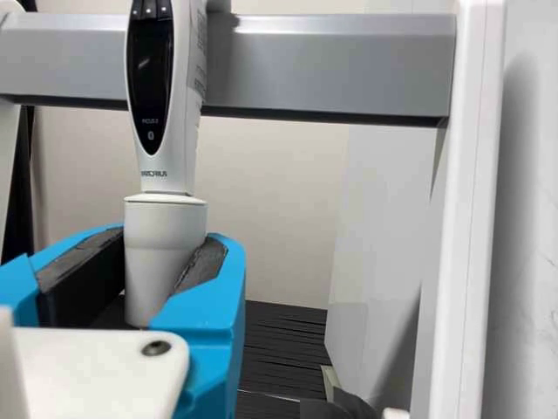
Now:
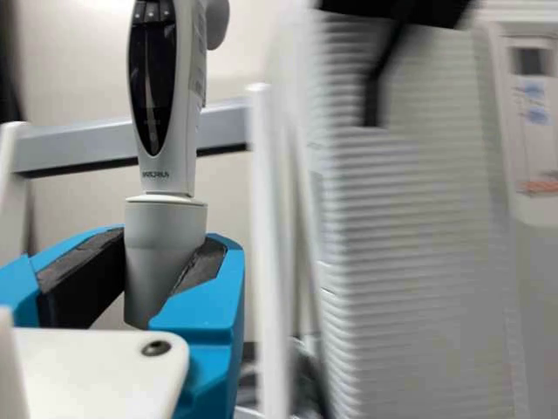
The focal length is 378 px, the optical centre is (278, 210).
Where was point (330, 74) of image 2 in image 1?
out of view
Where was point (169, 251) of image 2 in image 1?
moved
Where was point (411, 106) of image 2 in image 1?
out of view
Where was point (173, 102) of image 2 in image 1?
moved
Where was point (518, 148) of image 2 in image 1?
out of view
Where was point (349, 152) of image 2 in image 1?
out of view
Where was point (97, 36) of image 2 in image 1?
out of view
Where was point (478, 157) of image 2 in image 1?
out of view
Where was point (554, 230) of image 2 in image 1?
out of view
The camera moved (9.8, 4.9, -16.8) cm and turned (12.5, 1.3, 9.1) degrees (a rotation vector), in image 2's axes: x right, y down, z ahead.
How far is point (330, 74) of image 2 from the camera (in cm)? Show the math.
In image 1: out of view, so can't triangulate
Depth by eye ~ 25.8 cm
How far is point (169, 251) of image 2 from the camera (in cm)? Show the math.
In image 1: it moved, so can't triangulate
Depth by eye ~ 11.5 cm
